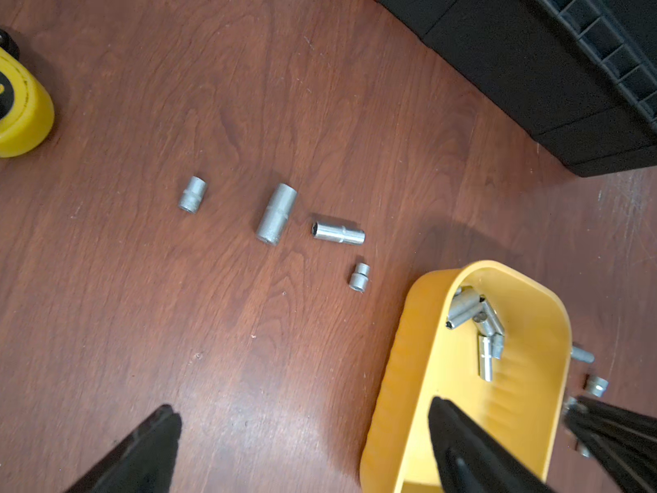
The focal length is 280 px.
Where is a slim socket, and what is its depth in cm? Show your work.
Position in the image: (282, 201)
Opposite edges: (265, 242), (288, 186)
Size in the image = √((288 - 265)² + (242 - 186)²) = 61 px
True size ≈ 4.8 cm
Distance from the camera = focal length · true size / size in the image = 280 · 4.8 / 61 = 22.0 cm
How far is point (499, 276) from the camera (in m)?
0.26
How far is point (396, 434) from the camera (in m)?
0.22
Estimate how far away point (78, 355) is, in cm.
19.4
